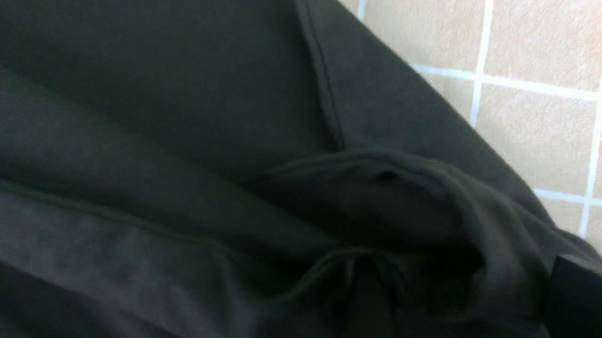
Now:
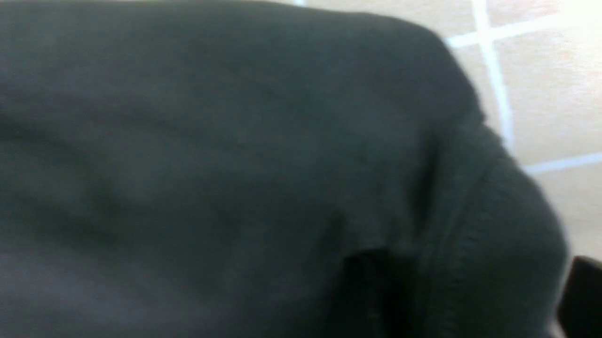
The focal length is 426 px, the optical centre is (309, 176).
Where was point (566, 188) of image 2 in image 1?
out of view
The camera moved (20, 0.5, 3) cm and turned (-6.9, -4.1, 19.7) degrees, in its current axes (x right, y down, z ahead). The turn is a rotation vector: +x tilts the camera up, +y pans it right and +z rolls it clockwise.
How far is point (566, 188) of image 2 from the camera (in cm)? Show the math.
Same point in image 1: out of view, so can't triangulate
Depth ≈ 12.3 cm
